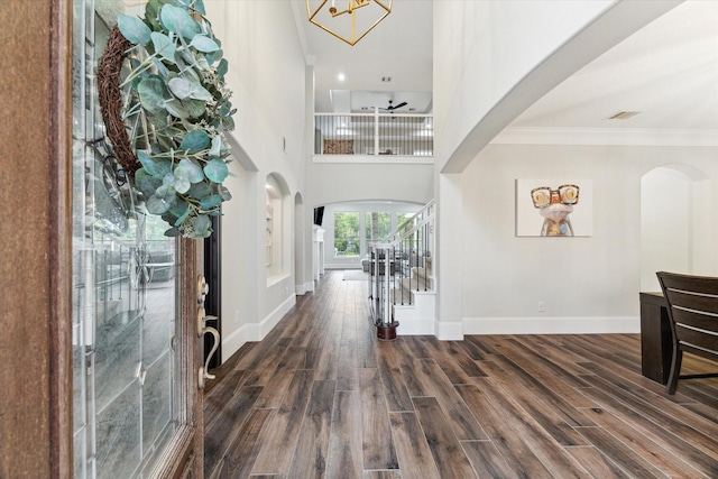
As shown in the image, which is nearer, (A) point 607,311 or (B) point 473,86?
(B) point 473,86

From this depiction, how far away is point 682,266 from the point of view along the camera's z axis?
4.54 m

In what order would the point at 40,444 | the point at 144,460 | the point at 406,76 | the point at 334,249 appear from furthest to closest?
1. the point at 334,249
2. the point at 406,76
3. the point at 144,460
4. the point at 40,444

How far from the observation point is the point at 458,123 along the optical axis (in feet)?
10.4

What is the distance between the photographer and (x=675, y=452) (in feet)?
6.28

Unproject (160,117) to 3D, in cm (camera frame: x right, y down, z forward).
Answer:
(-43, -26, 71)

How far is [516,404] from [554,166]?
10.4ft

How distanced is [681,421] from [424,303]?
2.44 metres

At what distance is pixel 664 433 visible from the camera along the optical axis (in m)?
2.10

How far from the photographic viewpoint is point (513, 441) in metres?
2.01

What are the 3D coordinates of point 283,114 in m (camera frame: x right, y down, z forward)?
(-1.17, -1.92, 5.08)

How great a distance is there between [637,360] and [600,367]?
0.52 meters

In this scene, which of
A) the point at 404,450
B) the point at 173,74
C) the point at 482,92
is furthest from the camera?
the point at 482,92

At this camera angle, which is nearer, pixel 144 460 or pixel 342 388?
pixel 144 460

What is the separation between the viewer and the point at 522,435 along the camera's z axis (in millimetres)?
2061

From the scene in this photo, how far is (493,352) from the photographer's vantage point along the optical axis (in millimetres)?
3566

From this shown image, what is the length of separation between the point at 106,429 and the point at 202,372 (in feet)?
1.19

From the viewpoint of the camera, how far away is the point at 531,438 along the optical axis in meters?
2.04

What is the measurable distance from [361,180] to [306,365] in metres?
4.84

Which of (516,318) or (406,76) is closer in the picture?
(516,318)

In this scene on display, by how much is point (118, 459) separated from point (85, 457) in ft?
0.47

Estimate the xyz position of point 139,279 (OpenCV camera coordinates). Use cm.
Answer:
(-58, 11, 87)

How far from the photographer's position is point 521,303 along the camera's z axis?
4.30m
